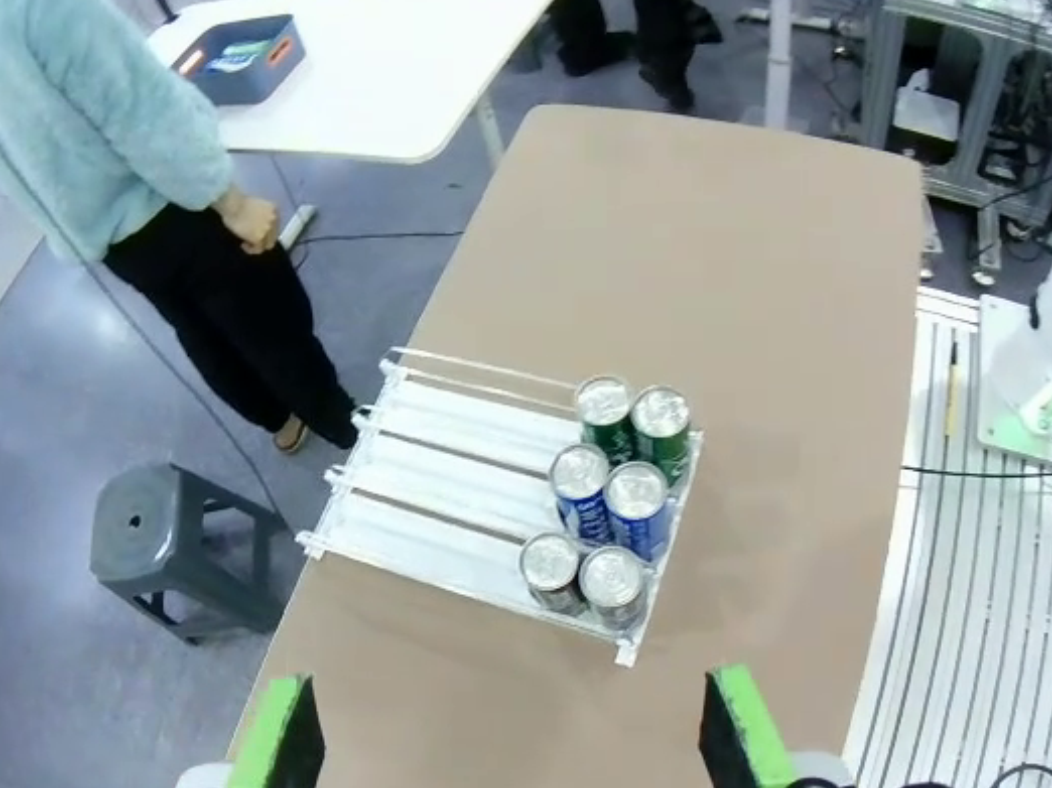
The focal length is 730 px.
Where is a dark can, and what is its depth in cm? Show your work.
Location: (637, 484)
Edges: (608, 514), (667, 509)
Apparent size = √((667 - 608)² + (514 - 509)²) = 59 px
Real size ≈ 4.8 cm
Distance = focal length · real size / apparent size = 730 · 4.8 / 59 = 59.4 cm
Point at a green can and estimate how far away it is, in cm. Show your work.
Location: (660, 412)
Edges: (635, 435), (688, 435)
Apparent size = 688 - 635 = 53 px
Real size ≈ 4.6 cm
Distance = focal length · real size / apparent size = 730 · 4.6 / 53 = 63.4 cm
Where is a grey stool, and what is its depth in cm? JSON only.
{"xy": [150, 518], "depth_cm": 143.4}
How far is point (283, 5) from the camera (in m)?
1.43
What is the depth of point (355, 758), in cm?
68.1
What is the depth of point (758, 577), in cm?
68.2
